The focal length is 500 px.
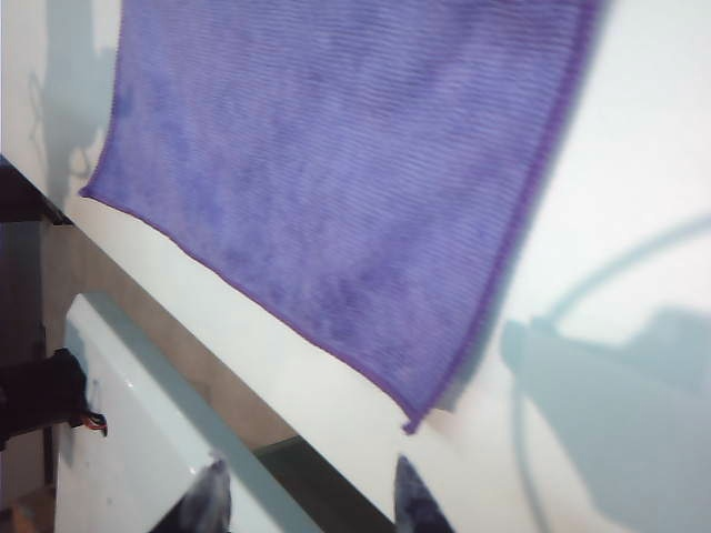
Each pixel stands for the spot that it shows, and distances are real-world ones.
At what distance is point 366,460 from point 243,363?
91mm

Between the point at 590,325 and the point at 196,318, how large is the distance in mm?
228

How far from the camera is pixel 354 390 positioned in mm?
217

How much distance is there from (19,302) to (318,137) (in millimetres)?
3385

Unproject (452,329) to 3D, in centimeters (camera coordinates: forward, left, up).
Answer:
(17.4, -3.1, -2.2)

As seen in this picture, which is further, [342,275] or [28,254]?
[28,254]

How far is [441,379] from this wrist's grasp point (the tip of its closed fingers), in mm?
90

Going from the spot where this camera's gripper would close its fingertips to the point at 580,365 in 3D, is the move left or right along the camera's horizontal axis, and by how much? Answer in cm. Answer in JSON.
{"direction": "right", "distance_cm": 7.4}

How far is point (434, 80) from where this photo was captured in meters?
0.172

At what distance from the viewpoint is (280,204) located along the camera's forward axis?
0.775 ft

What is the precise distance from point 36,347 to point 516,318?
3569mm

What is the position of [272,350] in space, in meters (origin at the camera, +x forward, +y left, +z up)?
(0.254, 0.045, -0.043)

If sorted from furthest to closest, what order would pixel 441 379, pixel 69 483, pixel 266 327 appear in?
pixel 69 483, pixel 266 327, pixel 441 379

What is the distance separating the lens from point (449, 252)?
172 millimetres

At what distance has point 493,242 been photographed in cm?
16.1

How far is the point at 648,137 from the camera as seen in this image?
0.131 metres

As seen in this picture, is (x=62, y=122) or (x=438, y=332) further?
(x=62, y=122)

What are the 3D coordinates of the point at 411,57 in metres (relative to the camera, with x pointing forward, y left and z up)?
(0.178, -0.017, 0.073)

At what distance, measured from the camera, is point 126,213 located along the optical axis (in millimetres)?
353

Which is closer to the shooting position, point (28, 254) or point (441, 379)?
point (441, 379)

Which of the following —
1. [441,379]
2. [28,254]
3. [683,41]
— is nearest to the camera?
[683,41]

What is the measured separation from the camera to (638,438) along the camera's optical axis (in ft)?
0.467

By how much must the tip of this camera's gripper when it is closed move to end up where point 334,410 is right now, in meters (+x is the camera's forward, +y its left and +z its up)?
(0.131, 0.003, -0.028)

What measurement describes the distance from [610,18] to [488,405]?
0.402ft

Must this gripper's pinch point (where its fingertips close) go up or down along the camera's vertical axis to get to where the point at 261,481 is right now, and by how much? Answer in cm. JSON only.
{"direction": "down", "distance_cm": 9.7}

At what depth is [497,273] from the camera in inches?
6.42

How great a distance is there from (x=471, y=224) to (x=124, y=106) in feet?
0.883
